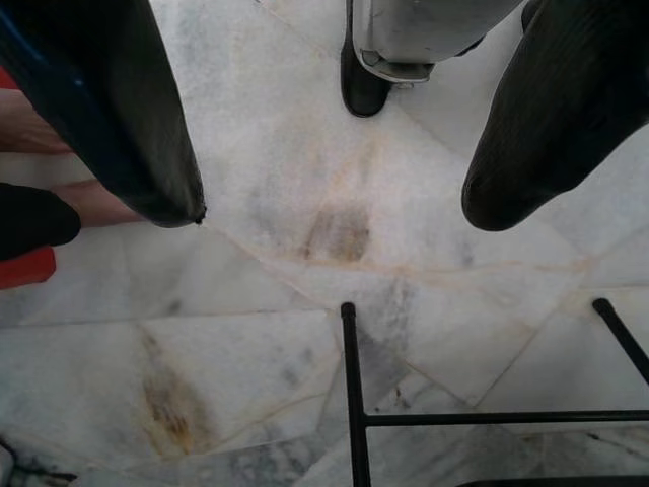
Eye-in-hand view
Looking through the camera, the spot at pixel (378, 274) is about 65.5 cm away.
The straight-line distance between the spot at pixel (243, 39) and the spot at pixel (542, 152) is 60.8 cm.
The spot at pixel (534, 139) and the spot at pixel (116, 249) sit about 69.2 cm from each other.
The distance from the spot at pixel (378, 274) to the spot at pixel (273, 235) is 17.8 cm.
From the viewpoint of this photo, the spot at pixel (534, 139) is 7.0 cm away.
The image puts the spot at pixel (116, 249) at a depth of 65.3 cm.
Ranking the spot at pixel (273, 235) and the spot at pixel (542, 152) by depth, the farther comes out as the spot at pixel (273, 235).
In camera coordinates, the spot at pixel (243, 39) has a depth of 58.5 cm.
